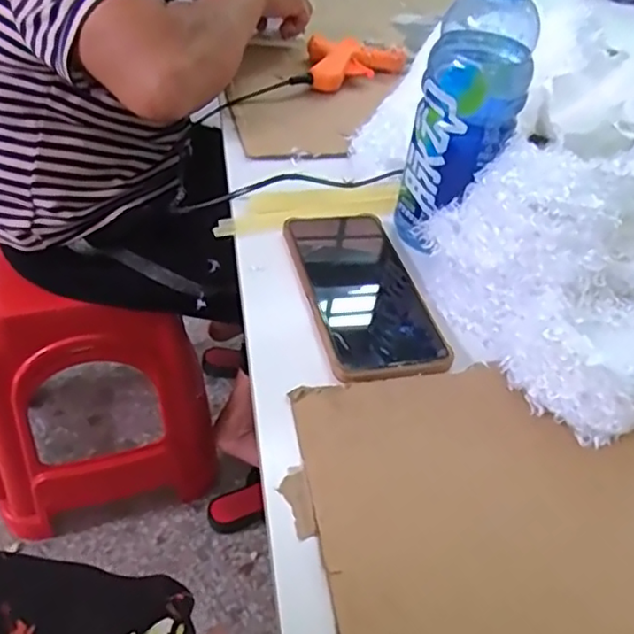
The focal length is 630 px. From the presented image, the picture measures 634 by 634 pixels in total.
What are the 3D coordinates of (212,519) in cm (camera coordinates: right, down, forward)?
(-19.1, 36.7, 114.1)

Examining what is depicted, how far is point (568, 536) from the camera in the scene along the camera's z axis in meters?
0.321

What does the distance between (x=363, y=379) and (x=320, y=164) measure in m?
0.280

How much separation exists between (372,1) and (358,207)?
68.8 cm

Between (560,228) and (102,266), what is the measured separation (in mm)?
612

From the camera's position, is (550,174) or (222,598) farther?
(222,598)

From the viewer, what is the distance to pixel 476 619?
28.7 centimetres

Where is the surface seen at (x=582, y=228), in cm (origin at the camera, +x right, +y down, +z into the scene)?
(16.7, -5.5, 39.5)

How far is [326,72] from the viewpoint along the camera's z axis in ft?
2.308

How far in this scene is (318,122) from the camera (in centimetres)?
66.8

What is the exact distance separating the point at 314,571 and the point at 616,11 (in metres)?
1.221

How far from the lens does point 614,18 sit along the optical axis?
113.5 cm

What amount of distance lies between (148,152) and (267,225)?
398 millimetres

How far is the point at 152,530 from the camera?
1.144m

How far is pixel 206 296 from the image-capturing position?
0.857 m

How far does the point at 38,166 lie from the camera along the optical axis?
74.5 centimetres

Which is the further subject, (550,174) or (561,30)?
(561,30)

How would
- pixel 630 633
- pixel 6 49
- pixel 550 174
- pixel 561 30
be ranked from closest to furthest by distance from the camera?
1. pixel 630 633
2. pixel 550 174
3. pixel 561 30
4. pixel 6 49

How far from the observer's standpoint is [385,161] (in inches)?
22.29

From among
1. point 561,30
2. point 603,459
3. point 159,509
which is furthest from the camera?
point 159,509

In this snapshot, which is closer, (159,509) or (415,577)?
(415,577)

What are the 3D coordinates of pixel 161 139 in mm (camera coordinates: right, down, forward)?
(-204, -234, 827)

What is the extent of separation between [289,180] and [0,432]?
2.245 ft
